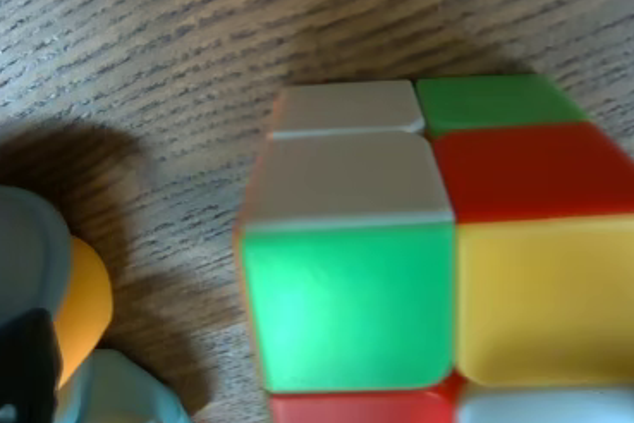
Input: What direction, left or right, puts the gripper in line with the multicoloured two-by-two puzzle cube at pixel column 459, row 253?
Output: I'm going with right.
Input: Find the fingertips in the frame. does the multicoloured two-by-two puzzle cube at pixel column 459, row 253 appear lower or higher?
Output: The multicoloured two-by-two puzzle cube at pixel column 459, row 253 is higher in the frame.
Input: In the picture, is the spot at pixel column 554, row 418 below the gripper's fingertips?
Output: Yes.
